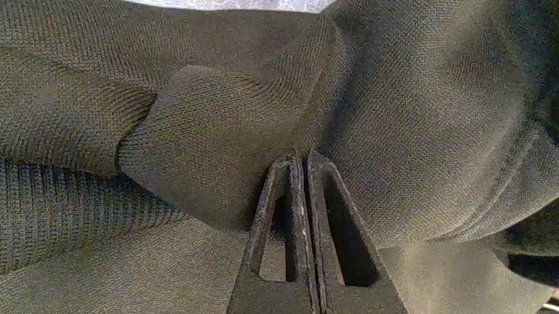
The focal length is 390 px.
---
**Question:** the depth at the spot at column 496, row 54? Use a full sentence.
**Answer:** The distance from the camera to the spot at column 496, row 54 is 15.7 centimetres.

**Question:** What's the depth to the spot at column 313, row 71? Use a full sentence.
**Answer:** The distance between the camera and the spot at column 313, row 71 comes out to 13.6 centimetres.

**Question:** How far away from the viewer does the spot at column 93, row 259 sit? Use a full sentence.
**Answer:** Looking through the camera, the spot at column 93, row 259 is about 12.0 centimetres away.

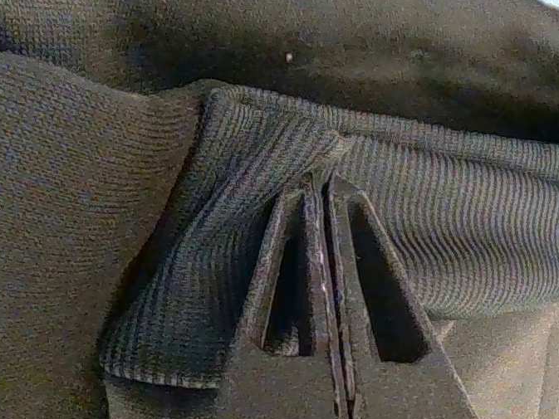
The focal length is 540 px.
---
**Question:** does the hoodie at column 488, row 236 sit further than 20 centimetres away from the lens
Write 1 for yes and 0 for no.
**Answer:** 0

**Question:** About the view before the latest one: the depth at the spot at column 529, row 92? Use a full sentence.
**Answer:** The spot at column 529, row 92 appears at a camera distance of 16.5 centimetres.

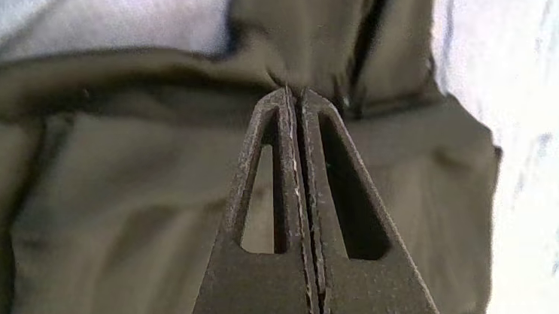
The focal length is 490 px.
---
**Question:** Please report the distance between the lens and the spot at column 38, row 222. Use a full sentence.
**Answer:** The spot at column 38, row 222 lies at roughly 21.8 centimetres from the camera.

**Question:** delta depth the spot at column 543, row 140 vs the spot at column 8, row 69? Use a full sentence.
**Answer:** In this image, the spot at column 543, row 140 is behind the spot at column 8, row 69 by roughly 54.5 centimetres.

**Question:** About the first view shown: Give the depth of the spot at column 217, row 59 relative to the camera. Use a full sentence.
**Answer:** The distance between the lens and the spot at column 217, row 59 is 12.7 centimetres.

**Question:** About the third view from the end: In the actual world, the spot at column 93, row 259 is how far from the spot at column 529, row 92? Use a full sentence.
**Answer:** The estimated distance from the spot at column 529, row 92 to the spot at column 93, row 259 is 17.8 centimetres.

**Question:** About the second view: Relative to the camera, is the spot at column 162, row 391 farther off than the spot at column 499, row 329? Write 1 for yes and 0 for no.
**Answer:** 0

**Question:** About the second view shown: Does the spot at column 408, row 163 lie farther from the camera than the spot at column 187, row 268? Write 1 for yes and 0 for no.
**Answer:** 1

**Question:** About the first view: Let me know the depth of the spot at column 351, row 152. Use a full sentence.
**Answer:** The range from the camera to the spot at column 351, row 152 is 13.7 centimetres.

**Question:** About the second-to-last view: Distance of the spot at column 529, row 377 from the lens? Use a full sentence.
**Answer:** Seen from the camera, the spot at column 529, row 377 lies at a depth of 19.6 centimetres.

